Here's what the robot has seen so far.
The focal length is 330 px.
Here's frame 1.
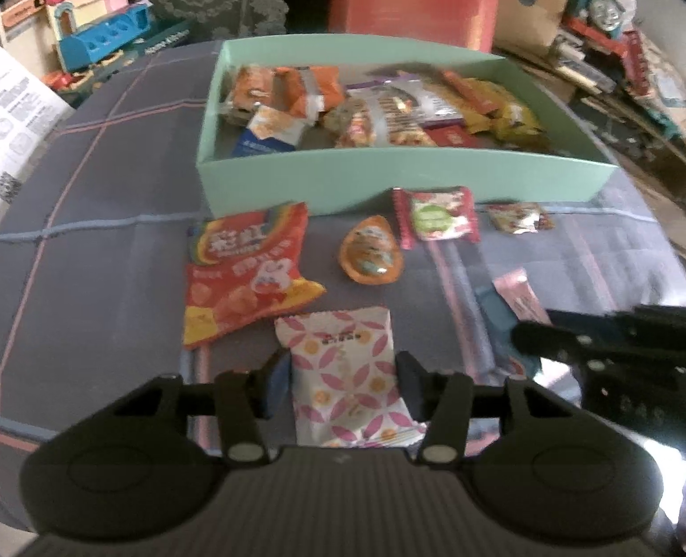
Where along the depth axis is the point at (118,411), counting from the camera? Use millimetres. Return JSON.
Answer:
{"answer_mm": 67}
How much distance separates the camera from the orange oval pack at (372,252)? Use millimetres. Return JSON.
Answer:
{"answer_mm": 197}
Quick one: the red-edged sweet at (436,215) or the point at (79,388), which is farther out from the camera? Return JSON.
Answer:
{"answer": "red-edged sweet at (436,215)"}
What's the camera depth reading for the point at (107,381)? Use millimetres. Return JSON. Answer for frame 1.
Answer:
{"answer_mm": 150}
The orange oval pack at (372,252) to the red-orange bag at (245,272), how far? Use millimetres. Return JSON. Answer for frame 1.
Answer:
{"answer_mm": 75}
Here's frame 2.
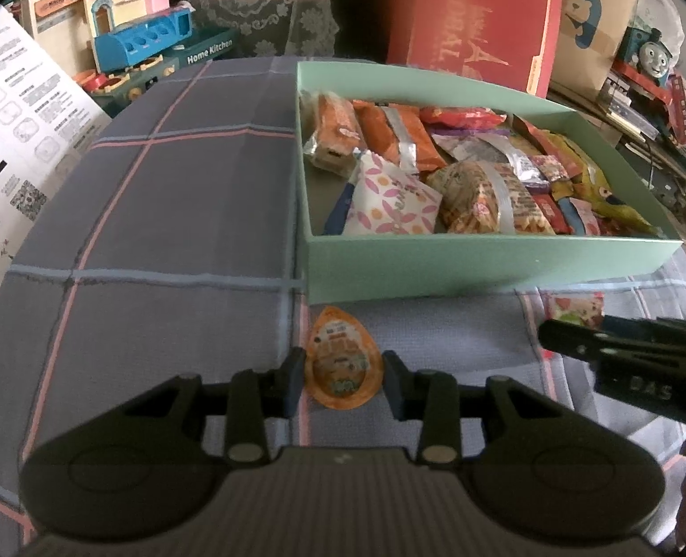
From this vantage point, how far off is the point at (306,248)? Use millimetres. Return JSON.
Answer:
{"answer_mm": 150}
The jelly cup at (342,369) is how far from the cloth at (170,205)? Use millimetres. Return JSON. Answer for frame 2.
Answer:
{"answer_mm": 180}
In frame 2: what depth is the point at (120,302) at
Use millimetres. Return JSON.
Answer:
{"answer_mm": 174}
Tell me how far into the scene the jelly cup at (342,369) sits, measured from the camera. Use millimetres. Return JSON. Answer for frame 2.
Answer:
{"answer_mm": 147}
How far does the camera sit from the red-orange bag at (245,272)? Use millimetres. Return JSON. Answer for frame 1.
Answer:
{"answer_mm": 180}
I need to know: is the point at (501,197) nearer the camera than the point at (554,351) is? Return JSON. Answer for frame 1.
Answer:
{"answer": false}
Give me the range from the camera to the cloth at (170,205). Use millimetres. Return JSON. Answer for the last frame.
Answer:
{"answer_mm": 223}
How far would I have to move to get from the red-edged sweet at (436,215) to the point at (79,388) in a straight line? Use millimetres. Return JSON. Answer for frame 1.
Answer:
{"answer_mm": 261}
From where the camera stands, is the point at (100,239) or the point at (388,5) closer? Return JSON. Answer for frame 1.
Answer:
{"answer": "point at (100,239)"}
